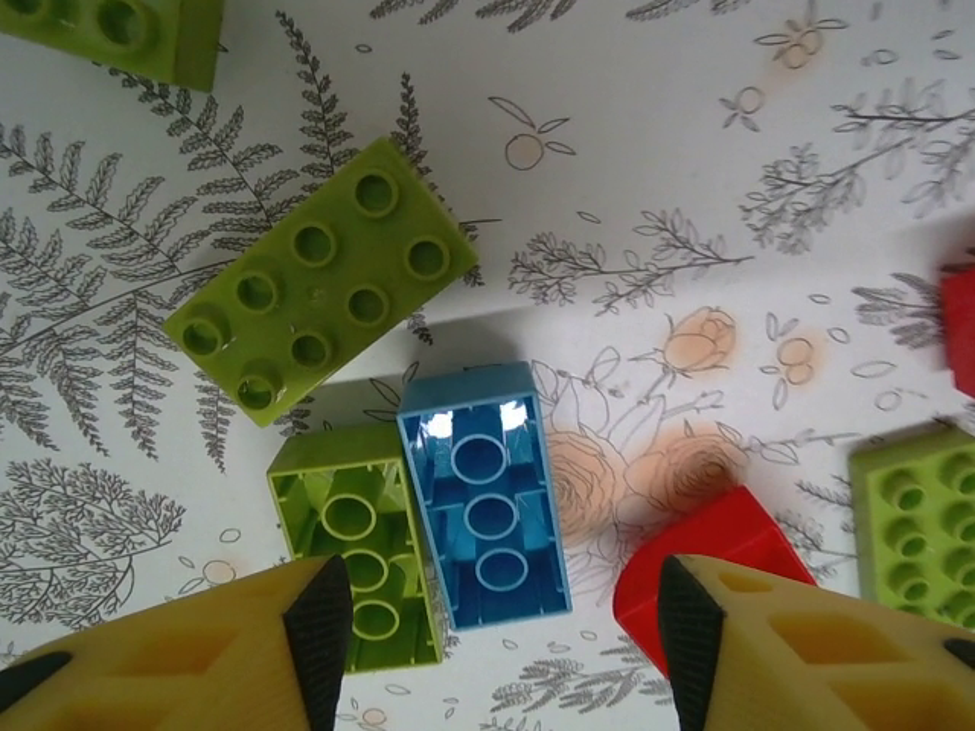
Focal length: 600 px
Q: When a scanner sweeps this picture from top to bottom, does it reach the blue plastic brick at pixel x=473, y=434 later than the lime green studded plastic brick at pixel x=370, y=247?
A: Yes.
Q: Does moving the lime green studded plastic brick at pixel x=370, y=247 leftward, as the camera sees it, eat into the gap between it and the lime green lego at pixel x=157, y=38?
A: Yes.
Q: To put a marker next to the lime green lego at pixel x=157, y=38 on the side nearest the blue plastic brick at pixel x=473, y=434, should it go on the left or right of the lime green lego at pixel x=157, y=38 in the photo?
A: Right.
